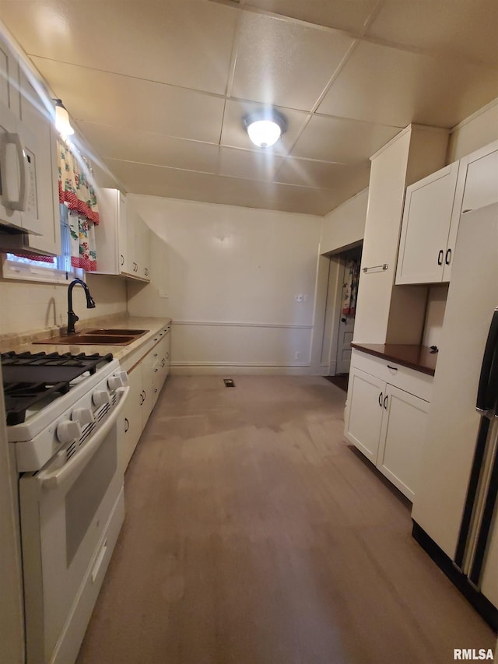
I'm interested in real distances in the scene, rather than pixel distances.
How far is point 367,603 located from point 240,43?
283cm

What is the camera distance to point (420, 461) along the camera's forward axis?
145cm

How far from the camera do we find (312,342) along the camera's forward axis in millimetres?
4398

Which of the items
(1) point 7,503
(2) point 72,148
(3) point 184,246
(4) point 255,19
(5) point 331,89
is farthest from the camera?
(3) point 184,246

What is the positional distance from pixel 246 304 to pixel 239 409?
1823mm

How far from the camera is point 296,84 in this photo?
1.65 metres

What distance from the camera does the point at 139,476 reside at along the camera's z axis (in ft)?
5.89

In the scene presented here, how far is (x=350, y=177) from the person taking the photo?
9.39 feet

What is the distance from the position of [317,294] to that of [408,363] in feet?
9.31

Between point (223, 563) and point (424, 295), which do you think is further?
point (424, 295)

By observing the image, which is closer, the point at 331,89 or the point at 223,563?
the point at 223,563

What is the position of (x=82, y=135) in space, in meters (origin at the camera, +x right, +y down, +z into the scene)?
(-1.51, -1.78, 2.33)

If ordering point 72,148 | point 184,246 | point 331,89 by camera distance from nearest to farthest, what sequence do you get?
point 331,89, point 72,148, point 184,246

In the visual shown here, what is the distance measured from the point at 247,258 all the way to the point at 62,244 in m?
2.55

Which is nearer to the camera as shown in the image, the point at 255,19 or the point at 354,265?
the point at 255,19

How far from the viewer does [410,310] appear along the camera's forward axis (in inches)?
86.7

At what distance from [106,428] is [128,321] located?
8.32 feet

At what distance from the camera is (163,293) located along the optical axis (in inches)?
155

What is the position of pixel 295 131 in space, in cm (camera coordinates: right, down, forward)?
(39, -167, 214)

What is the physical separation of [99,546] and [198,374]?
310cm

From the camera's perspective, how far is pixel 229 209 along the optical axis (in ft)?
12.9

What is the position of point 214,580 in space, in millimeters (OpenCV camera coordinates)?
(-157, 1127, 1166)

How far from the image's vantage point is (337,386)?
12.9 feet
